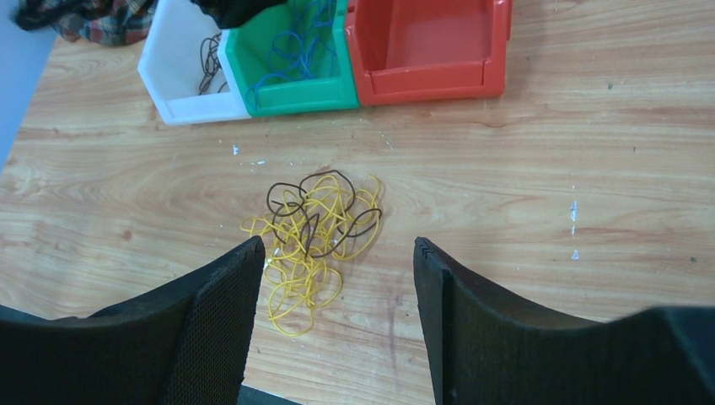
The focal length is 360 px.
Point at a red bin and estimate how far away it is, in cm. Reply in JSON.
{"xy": [425, 44], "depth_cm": 34.8}
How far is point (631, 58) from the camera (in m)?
0.28
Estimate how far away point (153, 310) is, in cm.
7.5
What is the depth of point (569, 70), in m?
0.29
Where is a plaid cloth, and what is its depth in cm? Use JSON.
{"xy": [108, 21], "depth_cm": 53.2}
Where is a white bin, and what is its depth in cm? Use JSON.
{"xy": [169, 62], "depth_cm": 40.9}
